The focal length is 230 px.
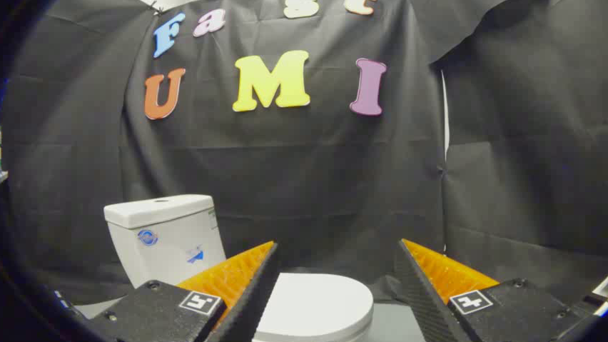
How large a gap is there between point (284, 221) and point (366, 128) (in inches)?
26.33

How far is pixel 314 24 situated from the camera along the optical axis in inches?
39.04

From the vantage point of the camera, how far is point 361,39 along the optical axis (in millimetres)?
964

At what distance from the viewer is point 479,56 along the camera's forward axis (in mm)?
508

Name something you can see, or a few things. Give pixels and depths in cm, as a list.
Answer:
- black cloth wall [319,181]: 110.0 cm

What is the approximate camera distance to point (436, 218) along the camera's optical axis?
0.934 metres

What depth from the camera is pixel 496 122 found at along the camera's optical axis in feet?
1.715

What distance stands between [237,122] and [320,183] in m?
0.545

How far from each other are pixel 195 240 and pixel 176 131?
0.863 meters

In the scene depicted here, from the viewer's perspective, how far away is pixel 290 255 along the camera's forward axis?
3.843 feet

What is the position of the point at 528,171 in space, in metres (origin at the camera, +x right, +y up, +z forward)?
(0.602, -0.018, 0.398)

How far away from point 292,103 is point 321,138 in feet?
0.769

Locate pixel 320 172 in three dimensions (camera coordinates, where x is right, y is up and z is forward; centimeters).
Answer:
(7.9, -0.8, 109.3)

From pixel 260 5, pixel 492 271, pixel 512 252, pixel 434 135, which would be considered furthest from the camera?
pixel 260 5

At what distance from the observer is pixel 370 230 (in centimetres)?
108.7

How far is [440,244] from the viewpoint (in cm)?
93.3

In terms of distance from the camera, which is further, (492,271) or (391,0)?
(391,0)

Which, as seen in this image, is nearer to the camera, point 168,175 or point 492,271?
point 492,271
